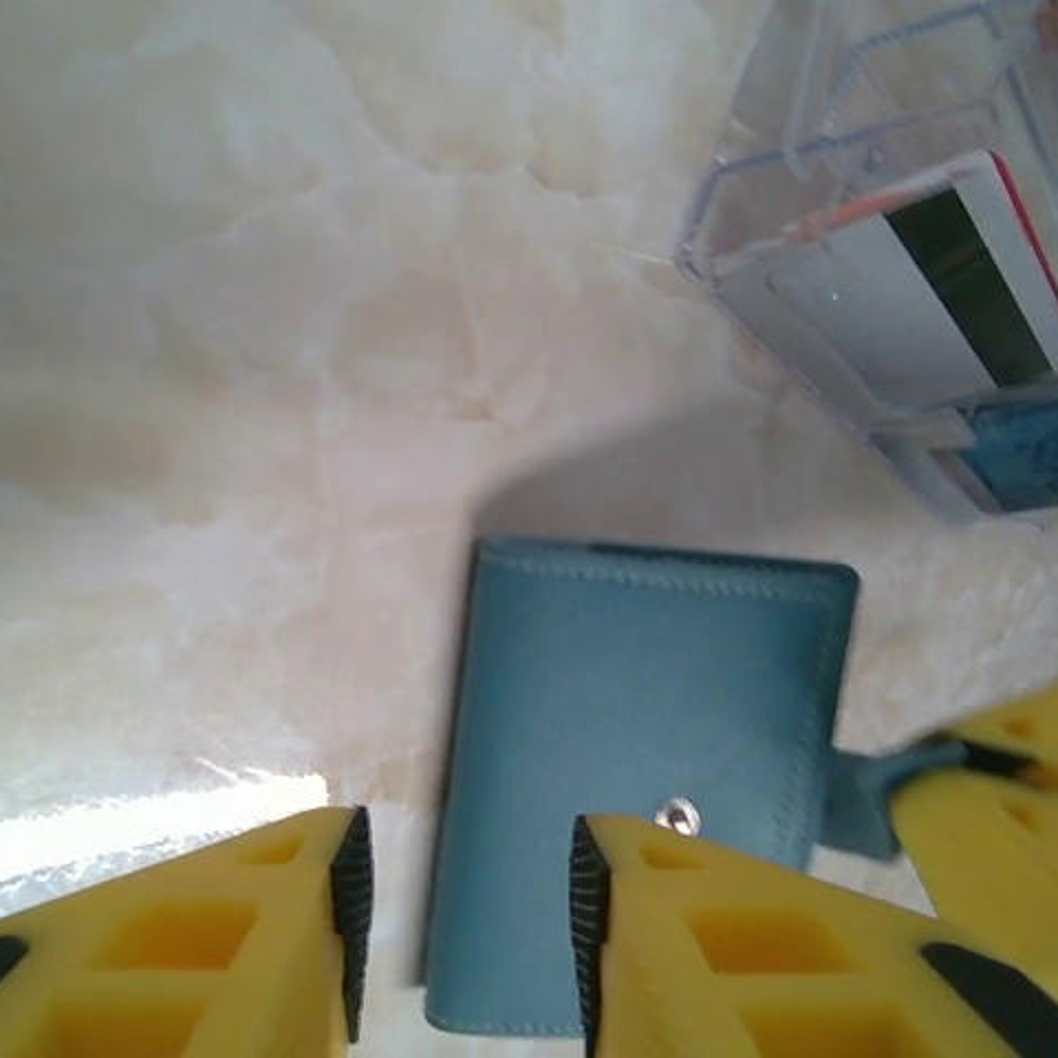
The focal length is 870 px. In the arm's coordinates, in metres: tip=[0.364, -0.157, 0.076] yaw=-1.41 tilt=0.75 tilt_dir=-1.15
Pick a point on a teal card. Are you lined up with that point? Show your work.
Teal card: at (1054, 441)
Where the gripper would land if it went straight down: (215, 672)
Offset right in the picture ≈ 0.236 m
Offset up in the picture ≈ 0.017 m
Picture right, in the arm's axes = (cos(yaw), sin(yaw)) = (cos(-1.41), sin(-1.41)) = (0.160, -0.987)
Picture up, in the arm's axes = (-sin(yaw), cos(yaw)) = (0.987, 0.160)
Move = offset right · picture right + offset up · picture up = 0.236 · (0.160, -0.987) + 0.017 · (0.987, 0.160) = (0.055, -0.230) m
Goal = tip + move = (0.364, -0.157) + (0.055, -0.230) = (0.419, -0.387) m
Distance to move = √(0.055² + (-0.230)²) = 0.236 m
Lined up (within 0.02 m)? 0.236 ≥ 0.02, so no
